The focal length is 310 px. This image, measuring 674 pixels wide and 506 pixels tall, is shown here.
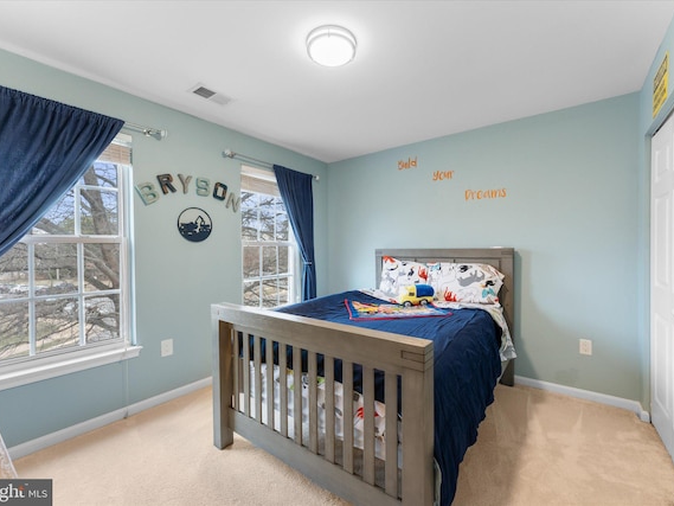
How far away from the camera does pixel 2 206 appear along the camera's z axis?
1.74m

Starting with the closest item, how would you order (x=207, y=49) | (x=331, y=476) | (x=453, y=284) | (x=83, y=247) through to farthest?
(x=331, y=476) < (x=207, y=49) < (x=83, y=247) < (x=453, y=284)

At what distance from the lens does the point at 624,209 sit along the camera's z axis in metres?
2.17

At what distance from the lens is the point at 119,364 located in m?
2.20

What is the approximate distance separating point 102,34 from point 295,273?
247cm

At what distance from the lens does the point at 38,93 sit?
1888 millimetres

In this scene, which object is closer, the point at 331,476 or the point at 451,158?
the point at 331,476

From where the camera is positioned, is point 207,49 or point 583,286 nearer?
point 207,49

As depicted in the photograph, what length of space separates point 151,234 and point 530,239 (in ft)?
9.77

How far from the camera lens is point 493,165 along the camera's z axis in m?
2.72

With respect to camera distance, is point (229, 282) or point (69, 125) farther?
point (229, 282)

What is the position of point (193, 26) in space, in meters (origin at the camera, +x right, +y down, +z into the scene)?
(-0.71, -1.12, 1.60)

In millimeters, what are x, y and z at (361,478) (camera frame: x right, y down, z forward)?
(105, 913, 1272)

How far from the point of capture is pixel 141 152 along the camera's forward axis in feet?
7.57

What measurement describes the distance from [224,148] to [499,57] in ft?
7.20

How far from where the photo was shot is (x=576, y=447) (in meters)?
1.76

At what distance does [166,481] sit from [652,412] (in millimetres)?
2898

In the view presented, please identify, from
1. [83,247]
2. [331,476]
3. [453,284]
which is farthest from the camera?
[453,284]

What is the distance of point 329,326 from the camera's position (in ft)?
4.36

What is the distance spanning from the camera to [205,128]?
2.68m

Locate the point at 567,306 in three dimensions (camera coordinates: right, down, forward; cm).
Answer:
(182, 42, 239)

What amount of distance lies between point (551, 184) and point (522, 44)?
4.03ft

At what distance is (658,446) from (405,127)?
276cm
